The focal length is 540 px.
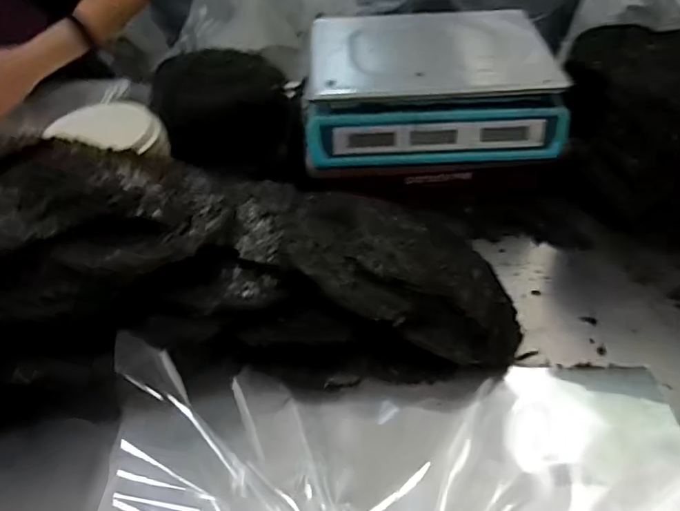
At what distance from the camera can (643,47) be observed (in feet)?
2.289

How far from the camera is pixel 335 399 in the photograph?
564 mm

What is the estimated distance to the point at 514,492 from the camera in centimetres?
47.1

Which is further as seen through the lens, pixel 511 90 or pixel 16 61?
pixel 16 61

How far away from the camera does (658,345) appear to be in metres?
0.607

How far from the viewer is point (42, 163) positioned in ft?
1.789

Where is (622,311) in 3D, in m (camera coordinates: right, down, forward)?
(0.332, 0.065, 0.641)

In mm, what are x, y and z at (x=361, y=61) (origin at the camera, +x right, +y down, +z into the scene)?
(29, -264, 741)

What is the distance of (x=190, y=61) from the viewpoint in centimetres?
88.6

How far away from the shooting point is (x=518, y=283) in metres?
0.675

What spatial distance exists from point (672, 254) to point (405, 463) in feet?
1.451

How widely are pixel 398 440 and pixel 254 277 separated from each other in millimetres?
216

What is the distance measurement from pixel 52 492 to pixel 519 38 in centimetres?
82.3

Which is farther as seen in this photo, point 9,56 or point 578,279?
point 9,56

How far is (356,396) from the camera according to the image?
1.859 feet

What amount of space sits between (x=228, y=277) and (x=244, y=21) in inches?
77.33

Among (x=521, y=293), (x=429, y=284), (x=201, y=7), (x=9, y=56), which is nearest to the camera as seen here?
(x=429, y=284)

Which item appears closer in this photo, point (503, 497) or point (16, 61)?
point (503, 497)

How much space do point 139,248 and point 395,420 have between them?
0.300m

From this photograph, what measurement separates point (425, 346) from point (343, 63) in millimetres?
411

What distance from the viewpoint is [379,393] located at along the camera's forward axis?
0.567 metres

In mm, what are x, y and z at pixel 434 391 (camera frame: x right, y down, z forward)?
(98, 142, 566)

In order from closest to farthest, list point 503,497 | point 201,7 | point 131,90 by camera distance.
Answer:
1. point 503,497
2. point 131,90
3. point 201,7
